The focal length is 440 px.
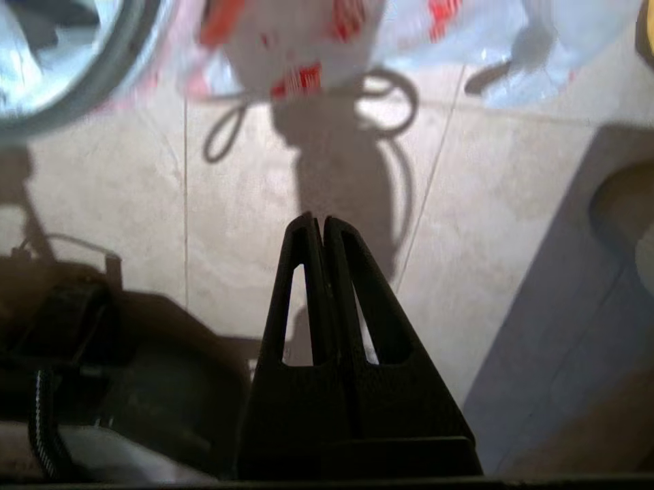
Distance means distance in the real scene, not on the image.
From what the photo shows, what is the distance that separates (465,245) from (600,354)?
327 mm

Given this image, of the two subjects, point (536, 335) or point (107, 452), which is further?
point (536, 335)

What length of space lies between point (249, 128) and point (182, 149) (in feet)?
0.287

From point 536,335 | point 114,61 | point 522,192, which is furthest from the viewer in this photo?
point 536,335

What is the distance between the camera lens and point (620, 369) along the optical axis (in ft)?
2.497

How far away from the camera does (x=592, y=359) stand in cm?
74.4

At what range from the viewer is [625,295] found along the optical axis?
680 millimetres

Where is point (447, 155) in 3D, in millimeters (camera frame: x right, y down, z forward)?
(144, -109, 550)

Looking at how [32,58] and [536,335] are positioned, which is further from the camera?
[536,335]

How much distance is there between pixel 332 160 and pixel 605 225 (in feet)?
1.153

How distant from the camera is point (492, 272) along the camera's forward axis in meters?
0.645

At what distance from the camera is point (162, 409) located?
18.39 inches

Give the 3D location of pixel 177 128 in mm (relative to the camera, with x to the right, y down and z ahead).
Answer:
(-178, -139, 511)

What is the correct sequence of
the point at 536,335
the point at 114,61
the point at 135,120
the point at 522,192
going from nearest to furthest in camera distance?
the point at 114,61
the point at 135,120
the point at 522,192
the point at 536,335

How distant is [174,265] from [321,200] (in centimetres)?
22.9

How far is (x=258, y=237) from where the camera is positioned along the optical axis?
594 mm

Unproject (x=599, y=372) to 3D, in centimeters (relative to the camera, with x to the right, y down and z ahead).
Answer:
(44.8, 21.1, 76.3)

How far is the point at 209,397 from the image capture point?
1.895ft

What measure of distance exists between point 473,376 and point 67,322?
62.0 cm

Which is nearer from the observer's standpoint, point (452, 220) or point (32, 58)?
point (32, 58)

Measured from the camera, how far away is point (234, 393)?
2.157 ft

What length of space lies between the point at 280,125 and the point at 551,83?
279 millimetres

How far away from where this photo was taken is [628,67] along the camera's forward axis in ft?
1.671
